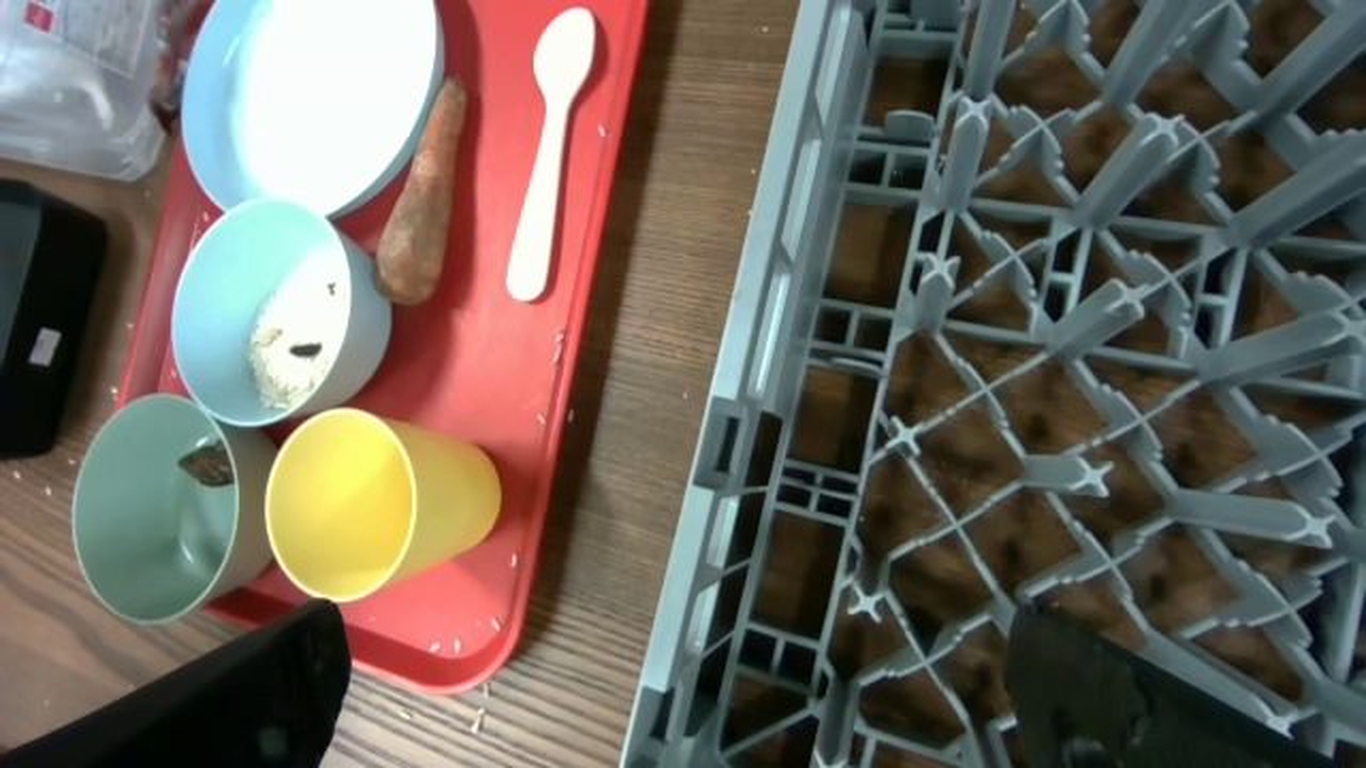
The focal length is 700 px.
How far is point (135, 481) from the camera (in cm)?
39.1
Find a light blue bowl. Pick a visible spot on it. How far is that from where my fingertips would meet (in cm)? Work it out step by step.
Where the fingertips would meet: pixel (674, 636), depth ≈ 9.5 cm
Light blue bowl: pixel (272, 233), depth ≈ 37.2 cm
Forward = object depth − fingertip depth = 37.2 − 9.5 = 27.7 cm
Right of the fingertips ≈ -21.9 cm
Down from the fingertips ≈ -11.5 cm
Straight-line distance = √(forward² + right² + down²) = √(27.7² + (-21.9)² + (-11.5)²) = 37.1 cm
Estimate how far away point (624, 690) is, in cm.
32.3
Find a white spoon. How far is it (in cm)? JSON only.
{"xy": [562, 65], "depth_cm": 36.2}
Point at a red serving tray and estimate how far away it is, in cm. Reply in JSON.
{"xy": [477, 372], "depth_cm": 36.2}
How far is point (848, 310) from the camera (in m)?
0.297
